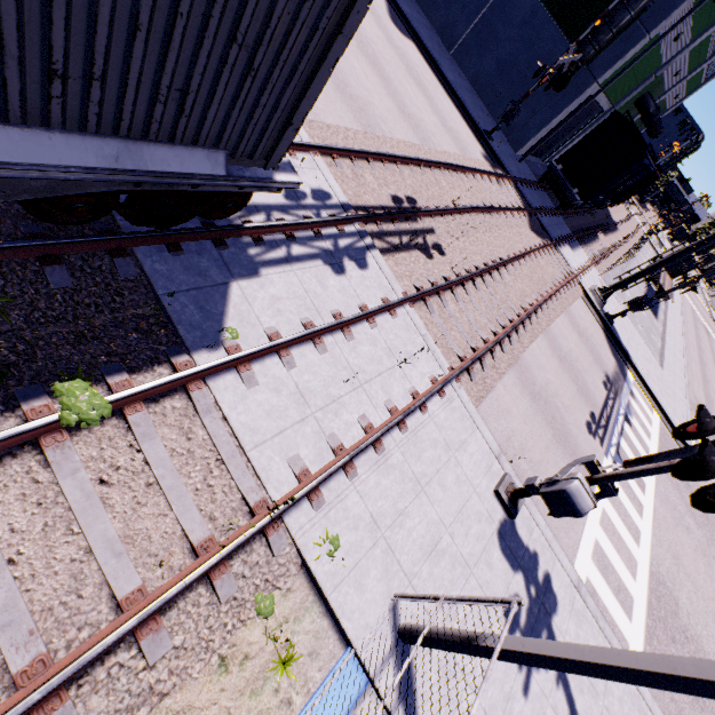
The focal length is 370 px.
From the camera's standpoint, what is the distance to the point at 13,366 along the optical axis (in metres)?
3.88

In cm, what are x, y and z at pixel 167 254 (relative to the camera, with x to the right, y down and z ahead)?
(-282, -152, 544)

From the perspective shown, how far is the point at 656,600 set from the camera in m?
10.5

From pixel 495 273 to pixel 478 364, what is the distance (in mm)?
5028

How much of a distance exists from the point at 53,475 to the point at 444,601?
463 centimetres

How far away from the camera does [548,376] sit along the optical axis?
12.6m

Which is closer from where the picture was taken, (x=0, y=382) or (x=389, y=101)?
(x=0, y=382)

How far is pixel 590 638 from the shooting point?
7.59 meters

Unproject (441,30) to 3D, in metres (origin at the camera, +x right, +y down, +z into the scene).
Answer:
(5.46, -21.43, 24.15)

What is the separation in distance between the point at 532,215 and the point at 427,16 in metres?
16.5

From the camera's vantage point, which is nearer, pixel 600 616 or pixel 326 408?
pixel 326 408

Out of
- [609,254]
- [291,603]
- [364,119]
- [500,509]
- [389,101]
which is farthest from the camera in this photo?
[609,254]

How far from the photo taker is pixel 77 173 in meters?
3.60

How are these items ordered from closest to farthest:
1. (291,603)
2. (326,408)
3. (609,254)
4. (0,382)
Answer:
(0,382), (291,603), (326,408), (609,254)

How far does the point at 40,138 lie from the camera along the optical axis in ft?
10.7

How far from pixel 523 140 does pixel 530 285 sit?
13757 millimetres

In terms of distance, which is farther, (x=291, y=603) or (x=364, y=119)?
(x=364, y=119)

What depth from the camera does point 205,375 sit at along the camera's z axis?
494 centimetres

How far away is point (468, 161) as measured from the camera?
17.2 meters

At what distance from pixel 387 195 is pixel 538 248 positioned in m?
10.1

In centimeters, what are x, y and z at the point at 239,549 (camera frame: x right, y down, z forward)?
(-142, 231, 438)

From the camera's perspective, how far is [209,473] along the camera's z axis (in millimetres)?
4568

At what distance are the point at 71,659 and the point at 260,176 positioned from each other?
561cm
